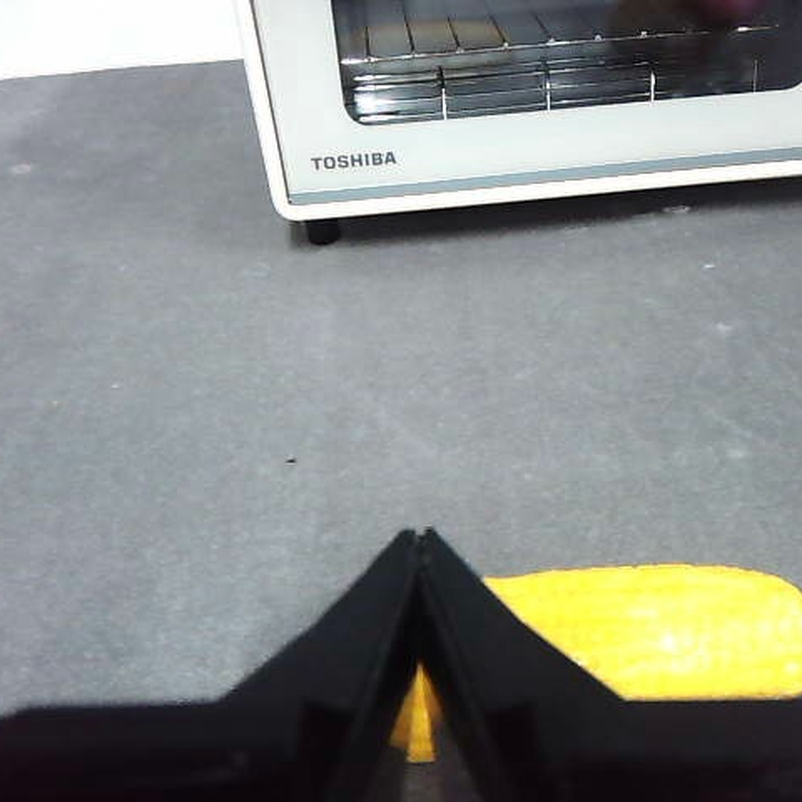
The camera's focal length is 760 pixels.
How far away from the fingertips is the yellow vegetable at (659, 630), in inches? A rough figure will do. Don't use digits.
Three inches.

The oven — how much sideways and how much up or down to line up, in inches? A rough figure will do. Don't use digits.
Right one inch, up three inches.

Robot, how far forward along the approach axis is the oven from your fingertips, in inches? A rough figure will do. Don't use digits.
Eleven inches.

